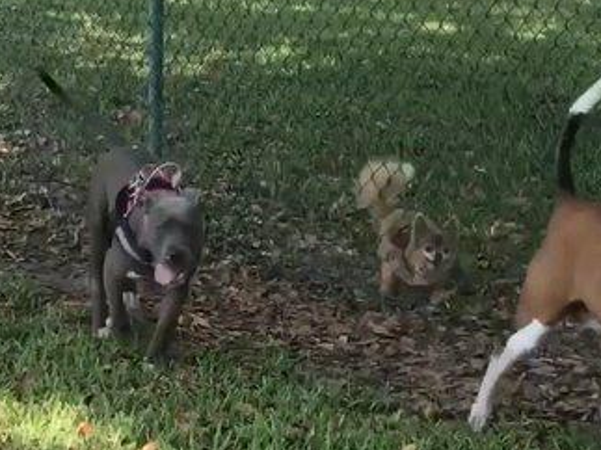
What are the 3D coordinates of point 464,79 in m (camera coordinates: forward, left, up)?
(8.82, -1.01, 0.90)

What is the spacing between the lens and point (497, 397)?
4.29 metres

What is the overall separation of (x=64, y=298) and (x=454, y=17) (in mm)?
6872

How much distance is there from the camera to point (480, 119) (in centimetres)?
779

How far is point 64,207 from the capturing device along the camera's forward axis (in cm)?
647

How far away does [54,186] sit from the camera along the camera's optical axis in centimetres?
675

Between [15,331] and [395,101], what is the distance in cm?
394

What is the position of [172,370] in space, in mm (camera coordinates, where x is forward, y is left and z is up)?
(4509, 400, -455)

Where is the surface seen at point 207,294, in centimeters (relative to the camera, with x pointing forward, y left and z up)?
(548, 35, -26)

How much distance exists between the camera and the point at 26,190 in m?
6.71

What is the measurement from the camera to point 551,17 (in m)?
11.4

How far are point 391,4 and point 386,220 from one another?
6808mm

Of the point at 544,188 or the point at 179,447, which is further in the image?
the point at 544,188

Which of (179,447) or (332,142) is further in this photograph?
(332,142)

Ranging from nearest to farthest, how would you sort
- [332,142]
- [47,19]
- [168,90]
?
[332,142] < [168,90] < [47,19]

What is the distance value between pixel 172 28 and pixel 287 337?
5.99 m

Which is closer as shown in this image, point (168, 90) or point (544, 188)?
point (544, 188)

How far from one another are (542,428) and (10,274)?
2307mm

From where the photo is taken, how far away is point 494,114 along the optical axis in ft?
25.9

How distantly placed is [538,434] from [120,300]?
4.65 feet

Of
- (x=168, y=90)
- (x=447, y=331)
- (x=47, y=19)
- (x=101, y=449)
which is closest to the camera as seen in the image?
(x=101, y=449)

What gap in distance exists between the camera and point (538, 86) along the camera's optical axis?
8648 mm

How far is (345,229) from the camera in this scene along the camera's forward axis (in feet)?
20.4
